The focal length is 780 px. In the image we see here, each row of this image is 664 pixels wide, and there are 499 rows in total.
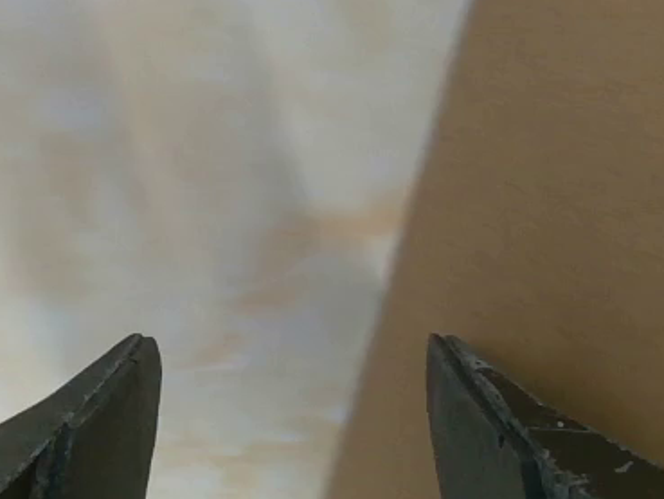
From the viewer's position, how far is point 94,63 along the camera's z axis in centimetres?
16.8

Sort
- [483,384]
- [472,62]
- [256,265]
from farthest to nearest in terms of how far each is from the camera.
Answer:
[256,265]
[472,62]
[483,384]

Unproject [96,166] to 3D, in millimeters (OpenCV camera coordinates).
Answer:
(-53, -19, 173)

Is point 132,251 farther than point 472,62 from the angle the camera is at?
Yes

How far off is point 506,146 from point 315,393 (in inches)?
2.84

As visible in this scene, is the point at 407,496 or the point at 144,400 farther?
the point at 407,496

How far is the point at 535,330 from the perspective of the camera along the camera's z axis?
0.15 m

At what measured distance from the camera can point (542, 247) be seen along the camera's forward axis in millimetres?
147

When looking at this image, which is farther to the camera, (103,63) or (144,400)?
(103,63)

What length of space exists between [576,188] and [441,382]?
0.141ft

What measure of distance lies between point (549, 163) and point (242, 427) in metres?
0.09

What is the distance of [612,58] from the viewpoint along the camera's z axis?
0.451 feet

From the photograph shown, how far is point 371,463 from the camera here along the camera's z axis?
7.12 inches

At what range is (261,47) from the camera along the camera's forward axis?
163mm

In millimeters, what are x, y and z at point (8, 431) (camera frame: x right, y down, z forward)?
(-40, 23, 94)

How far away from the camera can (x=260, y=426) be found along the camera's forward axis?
0.18m

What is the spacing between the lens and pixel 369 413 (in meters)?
0.18

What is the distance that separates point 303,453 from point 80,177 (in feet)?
0.27

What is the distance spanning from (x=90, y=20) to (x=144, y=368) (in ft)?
0.27

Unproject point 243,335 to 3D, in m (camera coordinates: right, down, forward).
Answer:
(-0.021, 0.020, 0.180)

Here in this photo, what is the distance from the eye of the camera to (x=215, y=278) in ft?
0.58

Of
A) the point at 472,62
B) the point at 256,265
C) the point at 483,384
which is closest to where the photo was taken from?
the point at 483,384
